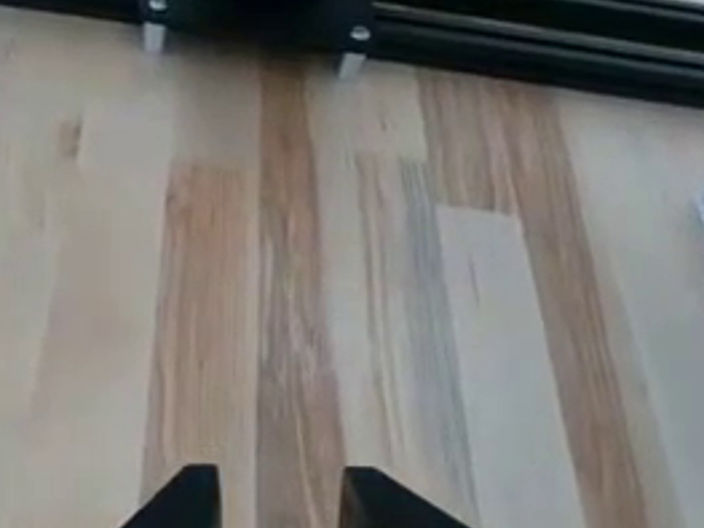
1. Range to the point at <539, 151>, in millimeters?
About 492 mm from the camera.
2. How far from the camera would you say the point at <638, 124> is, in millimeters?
The depth is 530 mm.
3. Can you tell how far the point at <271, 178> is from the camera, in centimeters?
Estimated at 42.6 cm.
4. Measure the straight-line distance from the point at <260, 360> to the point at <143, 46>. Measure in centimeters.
Somewhere around 20.0 cm.
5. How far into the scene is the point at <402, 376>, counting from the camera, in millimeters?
It's 374 mm away.
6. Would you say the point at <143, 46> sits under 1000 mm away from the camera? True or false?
True.
